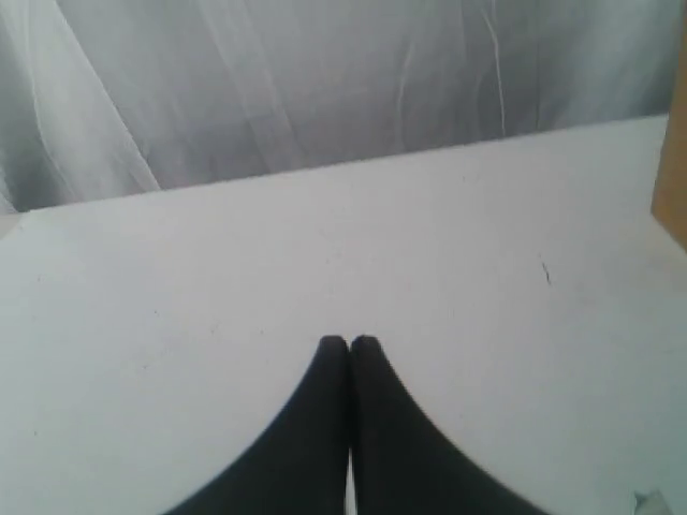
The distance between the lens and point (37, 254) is 730 mm.
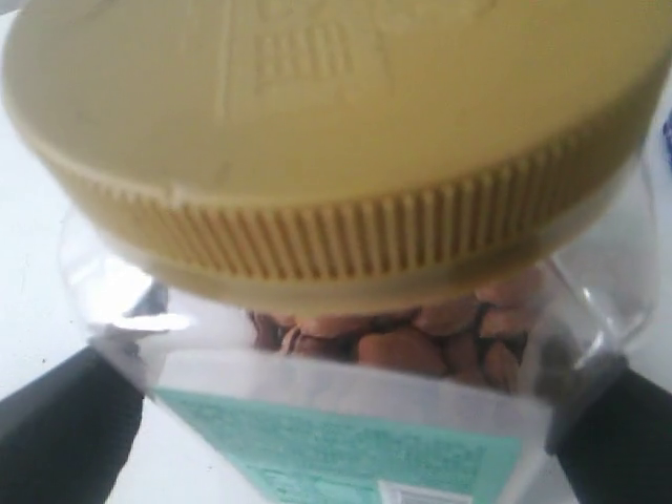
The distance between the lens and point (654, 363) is 188 mm.
